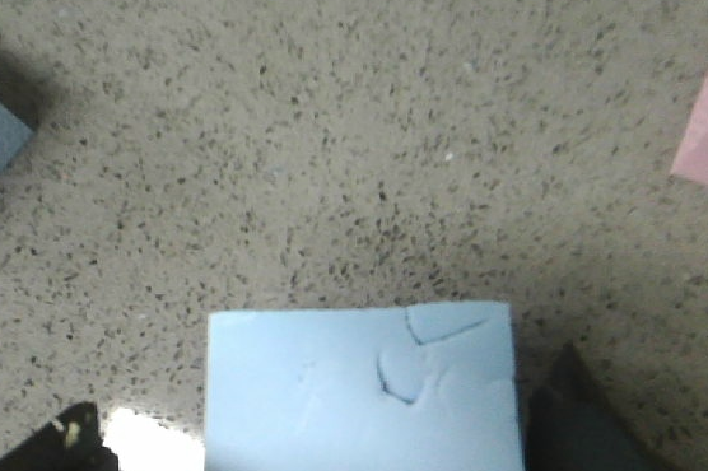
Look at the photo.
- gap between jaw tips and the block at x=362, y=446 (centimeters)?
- 0.8 cm
